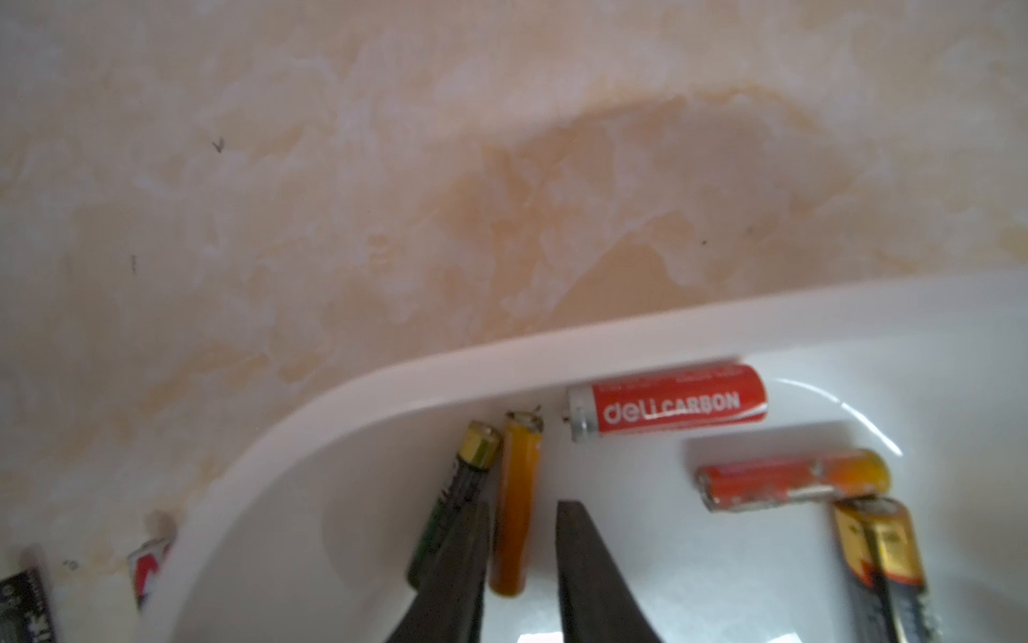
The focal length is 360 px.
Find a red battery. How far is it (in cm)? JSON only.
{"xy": [690, 398], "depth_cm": 9.3}
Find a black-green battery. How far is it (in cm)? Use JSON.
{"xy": [483, 438], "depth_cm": 10.2}
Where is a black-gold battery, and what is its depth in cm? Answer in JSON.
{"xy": [886, 583], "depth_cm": 8.7}
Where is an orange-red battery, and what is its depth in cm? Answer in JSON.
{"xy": [747, 485], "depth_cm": 9.4}
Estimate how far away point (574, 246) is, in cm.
11.3
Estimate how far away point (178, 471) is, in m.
0.122
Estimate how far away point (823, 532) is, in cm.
10.0
